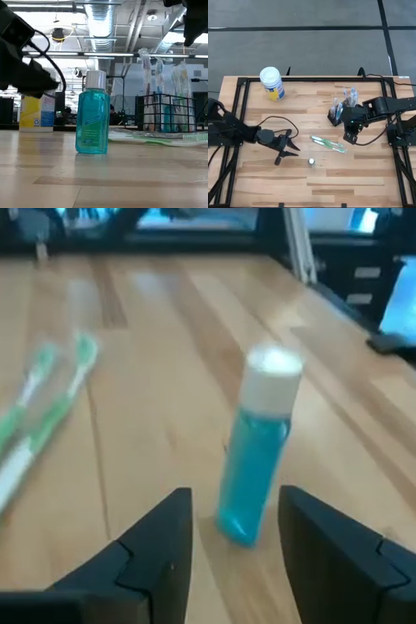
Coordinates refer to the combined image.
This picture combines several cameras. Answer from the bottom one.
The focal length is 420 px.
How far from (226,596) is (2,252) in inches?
19.44

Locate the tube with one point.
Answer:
(253, 441)

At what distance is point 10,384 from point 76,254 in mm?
305

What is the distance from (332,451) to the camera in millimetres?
264

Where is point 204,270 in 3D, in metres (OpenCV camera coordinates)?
(-0.004, -0.183, 0.532)

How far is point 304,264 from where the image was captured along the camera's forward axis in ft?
1.751

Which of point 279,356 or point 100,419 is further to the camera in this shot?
point 100,419

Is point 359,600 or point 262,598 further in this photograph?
point 262,598

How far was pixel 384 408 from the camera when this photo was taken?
1.016 feet

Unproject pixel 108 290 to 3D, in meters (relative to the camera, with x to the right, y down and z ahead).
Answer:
(-0.106, -0.135, 0.449)

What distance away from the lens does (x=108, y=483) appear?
8.82 inches

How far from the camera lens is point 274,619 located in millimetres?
172

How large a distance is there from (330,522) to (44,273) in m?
0.476

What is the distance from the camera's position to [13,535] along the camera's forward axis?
191mm

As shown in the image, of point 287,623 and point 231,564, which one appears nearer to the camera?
point 287,623

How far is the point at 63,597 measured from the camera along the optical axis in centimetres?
3.4

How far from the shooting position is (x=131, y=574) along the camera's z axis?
0.201 feet

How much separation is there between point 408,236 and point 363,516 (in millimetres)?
592
